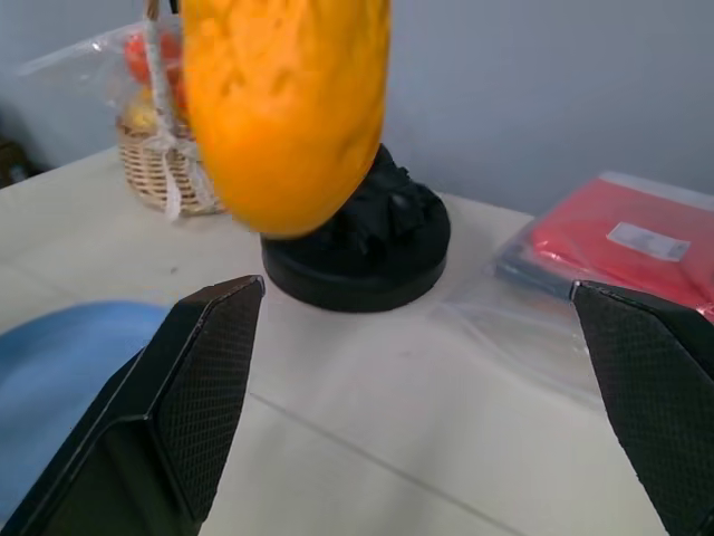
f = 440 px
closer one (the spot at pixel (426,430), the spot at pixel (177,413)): The spot at pixel (177,413).
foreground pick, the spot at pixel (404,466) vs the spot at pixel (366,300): The spot at pixel (404,466).
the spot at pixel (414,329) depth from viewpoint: 15.3 in.
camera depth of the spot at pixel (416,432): 12.0 in.
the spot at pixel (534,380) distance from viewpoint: 13.3 in.
